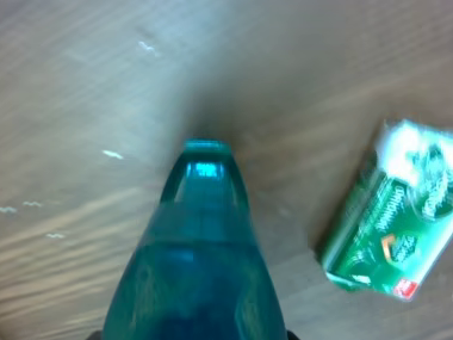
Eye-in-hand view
[request] On a centred gripper, which side is a bumper pad against the green packet located at (424, 175) least needed, right or left?
[reply] left
[request] Which side of the green packet located at (424, 175) do I nudge, right or left, so it ends up farther from the middle of the image?
[reply] left
